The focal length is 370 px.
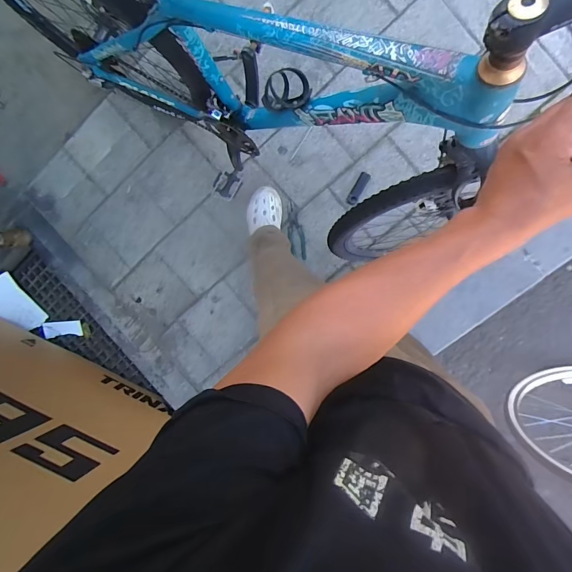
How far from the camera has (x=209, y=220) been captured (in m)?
1.186

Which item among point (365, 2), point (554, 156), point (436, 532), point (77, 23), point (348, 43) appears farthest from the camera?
point (365, 2)

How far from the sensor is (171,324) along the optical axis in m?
1.243

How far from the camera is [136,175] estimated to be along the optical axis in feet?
3.962

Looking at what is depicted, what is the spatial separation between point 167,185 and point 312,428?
106.4 centimetres

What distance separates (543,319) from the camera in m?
1.336

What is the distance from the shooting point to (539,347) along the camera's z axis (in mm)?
1363

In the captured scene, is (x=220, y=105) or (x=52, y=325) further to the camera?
(x=52, y=325)

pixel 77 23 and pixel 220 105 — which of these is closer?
pixel 220 105

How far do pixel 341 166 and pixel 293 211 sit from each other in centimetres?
20.4

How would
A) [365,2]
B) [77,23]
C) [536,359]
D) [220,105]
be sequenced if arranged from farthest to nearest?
[536,359] > [365,2] > [77,23] > [220,105]

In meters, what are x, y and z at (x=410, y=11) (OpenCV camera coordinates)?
(0.369, -0.818, 1.082)

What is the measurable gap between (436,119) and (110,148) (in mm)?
1155

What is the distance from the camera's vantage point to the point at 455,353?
4.545 feet

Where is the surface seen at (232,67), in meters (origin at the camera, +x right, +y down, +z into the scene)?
(-0.179, -0.718, 1.184)

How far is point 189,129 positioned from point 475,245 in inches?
43.16

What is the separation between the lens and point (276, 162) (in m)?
1.166

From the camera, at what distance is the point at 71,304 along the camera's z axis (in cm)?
119.7

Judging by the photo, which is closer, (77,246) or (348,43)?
(348,43)

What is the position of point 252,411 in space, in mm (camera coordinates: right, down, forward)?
(-23, 84, 257)

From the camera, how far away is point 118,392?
127.4 centimetres

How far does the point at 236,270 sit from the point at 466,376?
0.927 meters

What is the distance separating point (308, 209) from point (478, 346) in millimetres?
780
